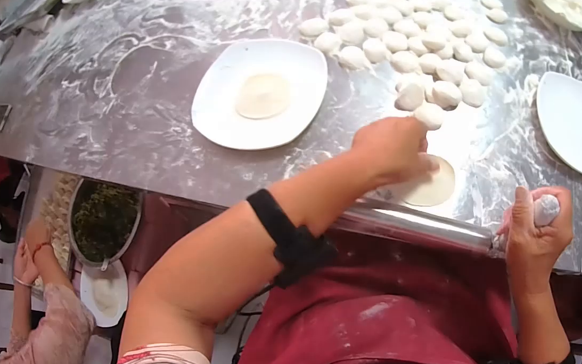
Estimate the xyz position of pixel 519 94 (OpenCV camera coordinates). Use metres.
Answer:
(0.333, -0.146, 0.392)

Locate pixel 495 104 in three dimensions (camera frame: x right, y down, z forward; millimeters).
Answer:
(282, -121, 390)

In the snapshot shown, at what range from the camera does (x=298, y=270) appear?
0.991ft

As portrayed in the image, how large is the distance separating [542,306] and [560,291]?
0.54m

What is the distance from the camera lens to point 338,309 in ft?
1.18

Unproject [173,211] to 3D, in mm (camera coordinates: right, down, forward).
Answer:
(-354, 76, 928)

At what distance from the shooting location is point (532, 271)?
241 millimetres

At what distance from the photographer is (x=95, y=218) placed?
0.69 metres

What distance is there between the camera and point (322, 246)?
0.979 feet

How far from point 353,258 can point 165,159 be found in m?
0.30

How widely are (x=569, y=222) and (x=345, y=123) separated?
291 mm

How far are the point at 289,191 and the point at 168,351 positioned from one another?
15.8 cm

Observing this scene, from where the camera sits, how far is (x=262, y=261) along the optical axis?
0.25 meters

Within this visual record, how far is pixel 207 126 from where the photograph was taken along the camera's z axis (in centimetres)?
42.7

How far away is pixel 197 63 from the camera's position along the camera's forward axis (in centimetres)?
48.9

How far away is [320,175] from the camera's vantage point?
27.4cm
